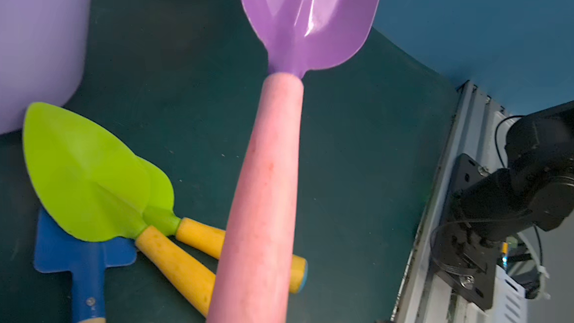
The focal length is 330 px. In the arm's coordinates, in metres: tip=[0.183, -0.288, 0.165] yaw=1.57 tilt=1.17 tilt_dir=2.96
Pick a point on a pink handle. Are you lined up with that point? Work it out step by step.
Pink handle: pixel (260, 229)
Where the gripper would land if lowered vertically: (265, 321)
Gap right in the image ≈ -0.008 m
Gap up in the image ≈ 0.019 m
Image right, in the arm's axes = (cos(yaw), sin(yaw)) = (cos(1.57), sin(1.57)) = (0.001, 1.000)
Image up, in the arm's axes = (-sin(yaw), cos(yaw)) = (-1.000, 0.001)
Move = gap right × image right + gap up × image up = -0.008 × (0.001, 1.000) + 0.019 × (-1.000, 0.001) = (-0.019, -0.008) m
Target = tip + move = (0.183, -0.288) + (-0.019, -0.008) = (0.164, -0.296) m
Length of the move = √((-0.019)² + (-0.008)²) = 0.021 m
Lined up (within 0.02 m)? 0.021 ≥ 0.02, so no
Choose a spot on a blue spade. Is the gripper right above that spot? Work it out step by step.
Blue spade: pixel (76, 254)
Where the gripper would land if lowered vertically: (265, 321)
Gap right in the image ≈ -0.073 m
Gap up in the image ≈ 0.055 m
Image right, in the arm's axes = (cos(yaw), sin(yaw)) = (cos(1.57), sin(1.57)) = (0.001, 1.000)
Image up, in the arm's axes = (-sin(yaw), cos(yaw)) = (-1.000, 0.001)
Move = gap right × image right + gap up × image up = -0.073 × (0.001, 1.000) + 0.055 × (-1.000, 0.001) = (-0.055, -0.073) m
Target = tip + move = (0.183, -0.288) + (-0.055, -0.073) = (0.128, -0.361) m
Length of the move = √((-0.055)² + (-0.073)²) = 0.091 m
Lined up (within 0.02 m)? 0.091 ≥ 0.02, so no
